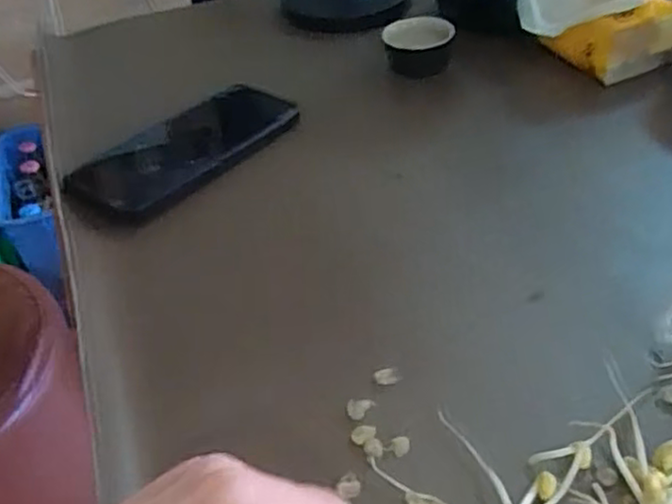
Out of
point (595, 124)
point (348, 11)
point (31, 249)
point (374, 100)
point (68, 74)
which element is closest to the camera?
point (595, 124)

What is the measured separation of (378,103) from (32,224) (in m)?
0.658

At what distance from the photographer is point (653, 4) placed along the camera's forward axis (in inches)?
19.92

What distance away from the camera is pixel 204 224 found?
0.463 m

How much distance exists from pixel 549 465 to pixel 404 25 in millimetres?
417

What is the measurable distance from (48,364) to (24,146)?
50.7 cm

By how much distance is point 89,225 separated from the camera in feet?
1.485

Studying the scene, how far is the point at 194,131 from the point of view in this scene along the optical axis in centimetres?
52.3

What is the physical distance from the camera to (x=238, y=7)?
2.303 feet

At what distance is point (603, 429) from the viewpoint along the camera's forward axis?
0.284 meters

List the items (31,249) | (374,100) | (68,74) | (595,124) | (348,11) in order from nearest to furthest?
1. (595,124)
2. (374,100)
3. (348,11)
4. (68,74)
5. (31,249)

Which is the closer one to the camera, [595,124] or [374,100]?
[595,124]

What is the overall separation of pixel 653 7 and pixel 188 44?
1.378ft

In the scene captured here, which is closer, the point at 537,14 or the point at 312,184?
the point at 312,184

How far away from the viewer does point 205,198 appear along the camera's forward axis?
47.2 centimetres

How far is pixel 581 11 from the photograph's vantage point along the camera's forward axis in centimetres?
53.4

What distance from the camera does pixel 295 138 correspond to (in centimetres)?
51.3

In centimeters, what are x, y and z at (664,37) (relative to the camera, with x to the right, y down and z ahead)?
(25.4, -16.6, 51.8)

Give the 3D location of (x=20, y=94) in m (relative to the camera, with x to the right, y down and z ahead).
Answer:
(-0.468, -0.235, 1.049)

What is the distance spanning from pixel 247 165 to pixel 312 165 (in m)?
0.046

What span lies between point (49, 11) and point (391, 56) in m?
0.706

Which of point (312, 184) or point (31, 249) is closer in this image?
point (312, 184)

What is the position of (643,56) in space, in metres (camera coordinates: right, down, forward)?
(0.239, -0.153, 0.524)
